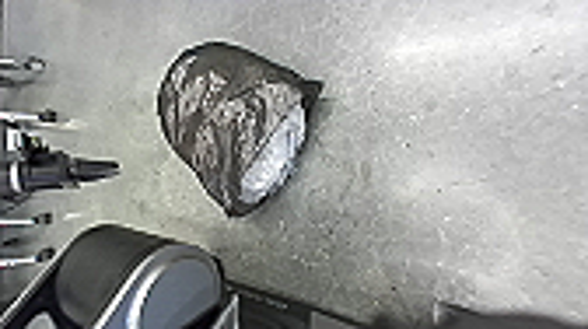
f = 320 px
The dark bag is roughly 31.7 cm across.
